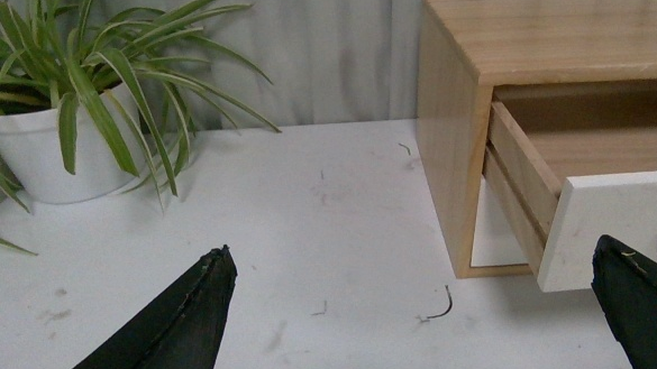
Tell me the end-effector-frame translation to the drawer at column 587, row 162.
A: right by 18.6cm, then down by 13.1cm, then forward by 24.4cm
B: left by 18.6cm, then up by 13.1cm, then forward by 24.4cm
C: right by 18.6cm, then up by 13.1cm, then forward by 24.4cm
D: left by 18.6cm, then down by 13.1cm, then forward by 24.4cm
A

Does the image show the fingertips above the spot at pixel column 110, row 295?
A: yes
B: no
A

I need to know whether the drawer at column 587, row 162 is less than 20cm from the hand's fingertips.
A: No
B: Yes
A

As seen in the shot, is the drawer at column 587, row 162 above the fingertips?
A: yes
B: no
A

